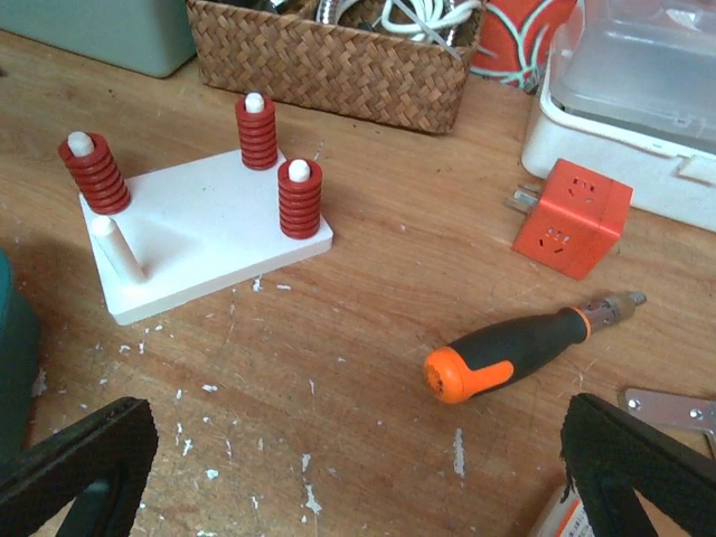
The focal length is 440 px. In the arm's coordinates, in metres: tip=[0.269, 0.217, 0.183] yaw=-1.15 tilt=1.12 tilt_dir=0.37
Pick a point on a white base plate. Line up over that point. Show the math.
White base plate: at (199, 228)
Spot straight below the gripper: (327, 520)
Gap right in the image ≈ -0.104 m
Gap up in the image ≈ 0.182 m
Image right, in the arm's axes = (cos(yaw), sin(yaw)) = (cos(-1.15), sin(-1.15)) = (0.408, -0.913)
Image up, in the arm's axes = (-sin(yaw), cos(yaw)) = (0.913, 0.408)
Move = gap right × image right + gap up × image up = -0.104 × (0.408, -0.913) + 0.182 × (0.913, 0.408) = (0.124, 0.169) m
Target = tip + move = (0.269, 0.217) + (0.124, 0.169) = (0.393, 0.386) m
Length of the move = √(0.124² + 0.169²) = 0.210 m
Already lined up (within 0.02 m)? 0.210 ≥ 0.02, so no
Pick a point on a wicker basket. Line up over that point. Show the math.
Wicker basket: at (394, 81)
Spot straight below the gripper: (327, 520)
Gap right in the image ≈ 0.041 m
Gap up in the image ≈ 0.329 m
Image right, in the arm's axes = (cos(yaw), sin(yaw)) = (cos(-1.15), sin(-1.15)) = (0.408, -0.913)
Image up, in the arm's axes = (-sin(yaw), cos(yaw)) = (0.913, 0.408)
Move = gap right × image right + gap up × image up = 0.041 × (0.408, -0.913) + 0.329 × (0.913, 0.408) = (0.317, 0.097) m
Target = tip + move = (0.269, 0.217) + (0.317, 0.097) = (0.586, 0.314) m
Length of the move = √(0.317² + 0.097²) = 0.332 m
Already lined up (within 0.02 m)? 0.332 ≥ 0.02, so no
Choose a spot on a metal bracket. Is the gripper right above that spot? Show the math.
Metal bracket: at (660, 408)
Spot straight below the gripper: (327, 520)
Gap right in the image ≈ 0.211 m
Gap up in the image ≈ 0.065 m
Image right, in the arm's axes = (cos(yaw), sin(yaw)) = (cos(-1.15), sin(-1.15)) = (0.408, -0.913)
Image up, in the arm's axes = (-sin(yaw), cos(yaw)) = (0.913, 0.408)
Move = gap right × image right + gap up × image up = 0.211 × (0.408, -0.913) + 0.065 × (0.913, 0.408) = (0.145, -0.166) m
Target = tip + move = (0.269, 0.217) + (0.145, -0.166) = (0.414, 0.051) m
Length of the move = √(0.145² + (-0.166)²) = 0.220 m
Lined up (within 0.02 m)? 0.220 ≥ 0.02, so no
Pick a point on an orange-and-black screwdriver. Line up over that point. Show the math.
Orange-and-black screwdriver: at (498, 355)
Spot straight below the gripper: (327, 520)
Gap right in the image ≈ 0.095 m
Gap up in the image ≈ 0.082 m
Image right, in the arm's axes = (cos(yaw), sin(yaw)) = (cos(-1.15), sin(-1.15)) = (0.408, -0.913)
Image up, in the arm's axes = (-sin(yaw), cos(yaw)) = (0.913, 0.408)
Move = gap right × image right + gap up × image up = 0.095 × (0.408, -0.913) + 0.082 × (0.913, 0.408) = (0.114, -0.053) m
Target = tip + move = (0.269, 0.217) + (0.114, -0.053) = (0.383, 0.164) m
Length of the move = √(0.114² + (-0.053)²) = 0.126 m
Already lined up (within 0.02 m)? 0.126 ≥ 0.02, so no
